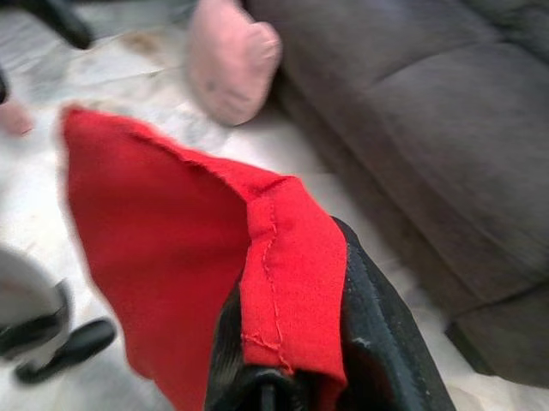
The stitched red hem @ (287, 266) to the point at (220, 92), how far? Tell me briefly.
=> It comes to 104.3 cm.
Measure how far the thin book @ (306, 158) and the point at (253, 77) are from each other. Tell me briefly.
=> This photo doesn't show any thin book.
